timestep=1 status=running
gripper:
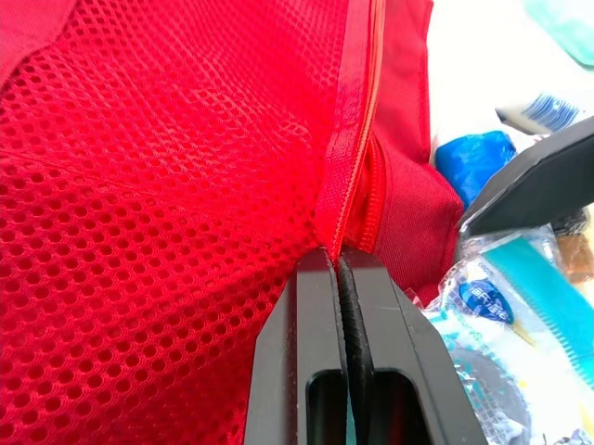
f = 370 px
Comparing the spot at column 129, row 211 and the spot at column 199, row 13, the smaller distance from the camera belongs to the spot at column 129, row 211.
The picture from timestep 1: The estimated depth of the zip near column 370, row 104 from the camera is 10.7 cm.
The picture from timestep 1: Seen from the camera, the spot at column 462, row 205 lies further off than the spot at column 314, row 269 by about 5.0 cm.
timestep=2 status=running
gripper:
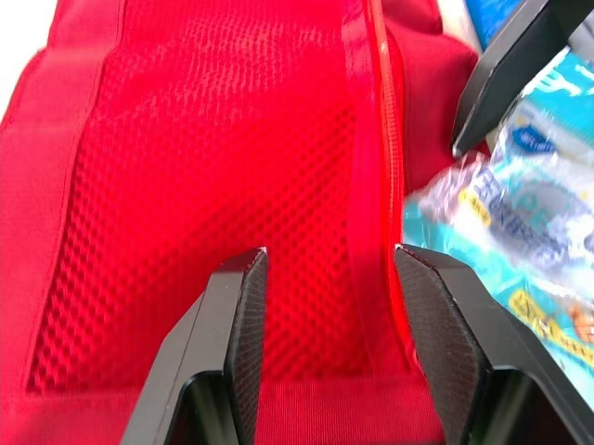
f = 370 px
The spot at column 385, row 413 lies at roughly 9.4 cm from the camera.
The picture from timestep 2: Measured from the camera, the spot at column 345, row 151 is 13.0 cm away.
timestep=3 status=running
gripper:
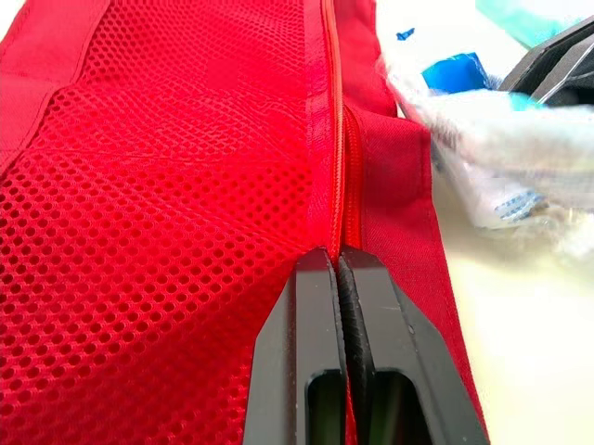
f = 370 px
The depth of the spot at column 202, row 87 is 14.5 cm.
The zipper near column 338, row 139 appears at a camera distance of 11.0 cm.
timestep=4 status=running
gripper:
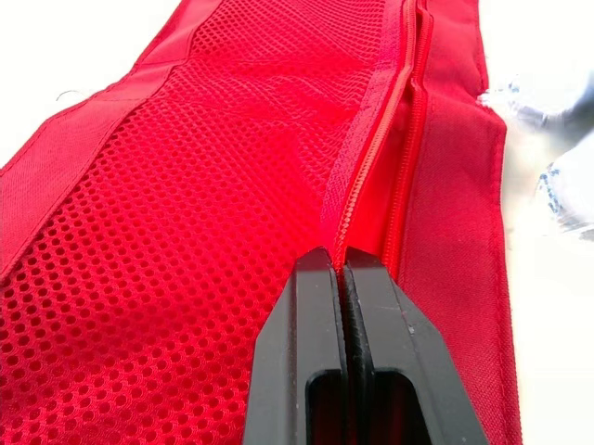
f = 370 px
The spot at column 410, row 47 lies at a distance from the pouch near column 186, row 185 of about 10.6 cm.
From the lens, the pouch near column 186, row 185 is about 12.8 cm away.
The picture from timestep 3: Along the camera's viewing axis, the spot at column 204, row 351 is 9.0 cm out.
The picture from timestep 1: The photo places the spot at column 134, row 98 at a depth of 11.1 cm.
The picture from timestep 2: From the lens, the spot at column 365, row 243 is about 11.3 cm away.
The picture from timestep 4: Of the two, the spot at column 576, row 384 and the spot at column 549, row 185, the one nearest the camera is the spot at column 576, row 384.
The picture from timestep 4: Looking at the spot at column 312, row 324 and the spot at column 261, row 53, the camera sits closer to the spot at column 312, row 324.
